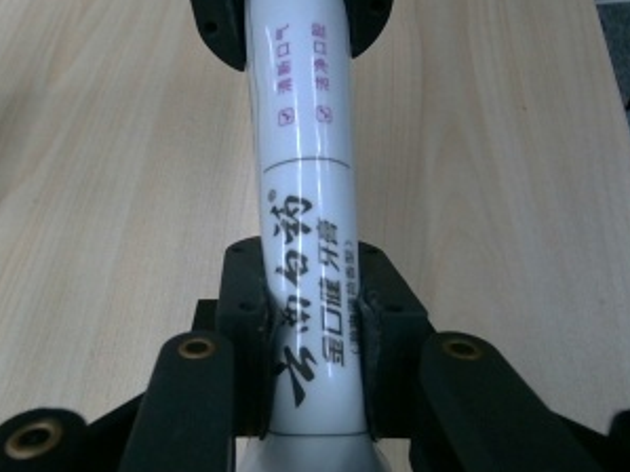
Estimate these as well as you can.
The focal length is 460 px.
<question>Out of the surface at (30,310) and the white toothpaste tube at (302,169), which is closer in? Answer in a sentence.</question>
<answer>Between the surface at (30,310) and the white toothpaste tube at (302,169), the one more in the foreground is the white toothpaste tube at (302,169).</answer>
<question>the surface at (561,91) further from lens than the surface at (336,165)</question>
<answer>yes</answer>
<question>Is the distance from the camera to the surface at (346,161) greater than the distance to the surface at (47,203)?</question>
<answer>no</answer>
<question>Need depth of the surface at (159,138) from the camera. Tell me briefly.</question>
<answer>The depth of the surface at (159,138) is 196 mm.</answer>
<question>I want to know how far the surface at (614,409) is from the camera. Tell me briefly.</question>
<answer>The scene depth at the surface at (614,409) is 138 mm.</answer>
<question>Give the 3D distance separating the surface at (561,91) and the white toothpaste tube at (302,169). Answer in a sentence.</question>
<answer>The white toothpaste tube at (302,169) lies at a distance from the surface at (561,91) of about 149 mm.</answer>
